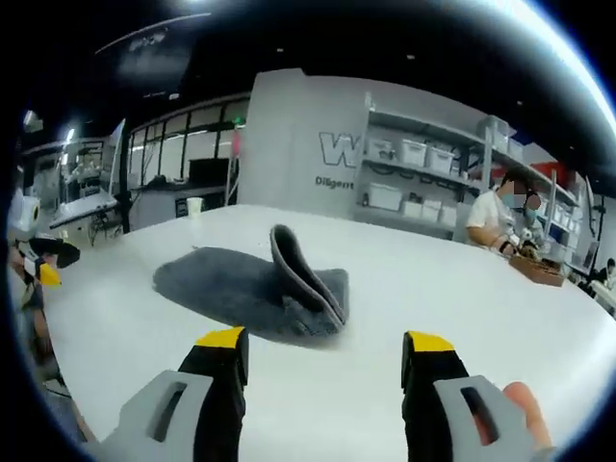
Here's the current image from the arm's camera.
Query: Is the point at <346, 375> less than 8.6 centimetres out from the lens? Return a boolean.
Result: false
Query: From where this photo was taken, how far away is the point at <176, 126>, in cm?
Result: The point at <176, 126> sits about 318.2 centimetres away.
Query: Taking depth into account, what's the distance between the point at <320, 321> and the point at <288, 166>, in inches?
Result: My estimate is 106.7 inches.
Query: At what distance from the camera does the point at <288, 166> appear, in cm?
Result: 268.2 centimetres.
